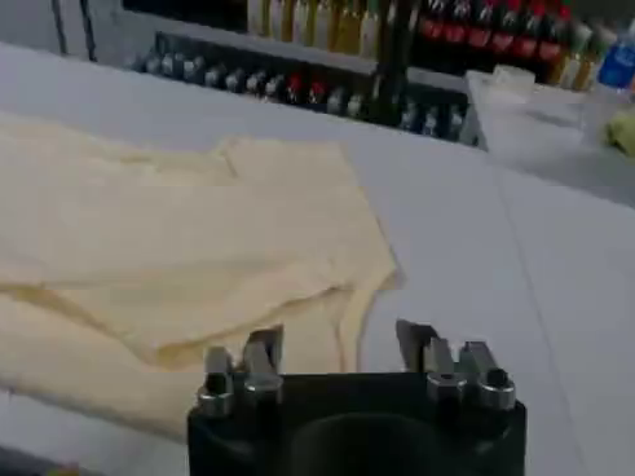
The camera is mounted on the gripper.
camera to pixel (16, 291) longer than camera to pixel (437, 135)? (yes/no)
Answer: no
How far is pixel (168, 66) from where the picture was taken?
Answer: 147.9 cm
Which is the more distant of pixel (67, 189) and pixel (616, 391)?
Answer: pixel (67, 189)
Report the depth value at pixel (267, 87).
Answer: 147.9 cm
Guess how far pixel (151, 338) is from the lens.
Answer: 29.6 cm
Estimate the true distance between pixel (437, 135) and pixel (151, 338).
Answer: 134.4 cm
